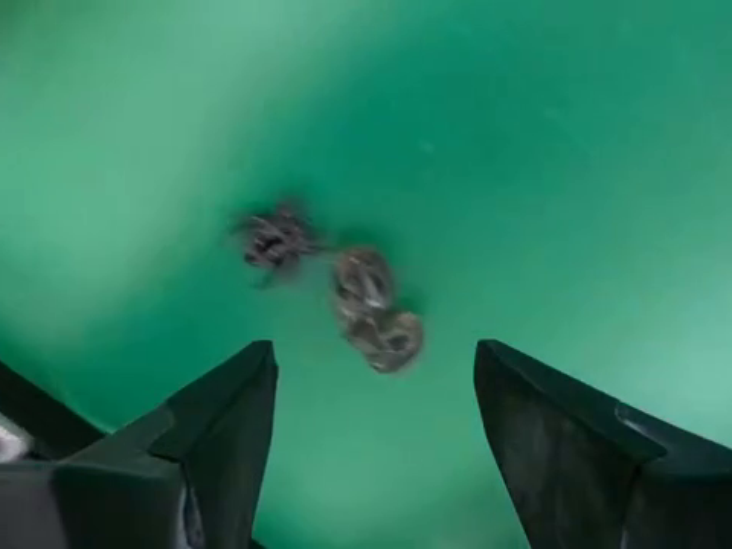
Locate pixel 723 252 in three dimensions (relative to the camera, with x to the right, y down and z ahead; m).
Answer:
(0.106, -0.007, 0.153)

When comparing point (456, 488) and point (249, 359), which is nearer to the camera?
point (249, 359)

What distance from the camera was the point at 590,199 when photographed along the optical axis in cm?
14.1

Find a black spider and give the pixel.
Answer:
(279, 241)

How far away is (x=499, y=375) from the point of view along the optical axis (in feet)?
0.309

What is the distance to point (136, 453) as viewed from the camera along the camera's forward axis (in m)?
0.058

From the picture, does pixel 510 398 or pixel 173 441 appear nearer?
pixel 173 441

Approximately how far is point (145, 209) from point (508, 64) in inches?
3.97

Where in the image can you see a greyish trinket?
[374, 317]

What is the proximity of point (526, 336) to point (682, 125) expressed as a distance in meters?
0.071

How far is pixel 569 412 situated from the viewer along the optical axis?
7.3 centimetres

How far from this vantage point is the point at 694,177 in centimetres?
14.3

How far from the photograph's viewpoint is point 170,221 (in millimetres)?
132

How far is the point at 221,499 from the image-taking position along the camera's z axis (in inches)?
2.73

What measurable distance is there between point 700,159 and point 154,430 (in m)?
0.151

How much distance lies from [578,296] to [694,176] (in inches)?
1.75

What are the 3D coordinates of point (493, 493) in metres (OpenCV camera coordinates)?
(0.047, 0.082, 0.187)

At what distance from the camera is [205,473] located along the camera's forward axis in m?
0.063

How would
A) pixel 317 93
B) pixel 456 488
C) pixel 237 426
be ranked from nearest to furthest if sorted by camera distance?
pixel 237 426, pixel 317 93, pixel 456 488
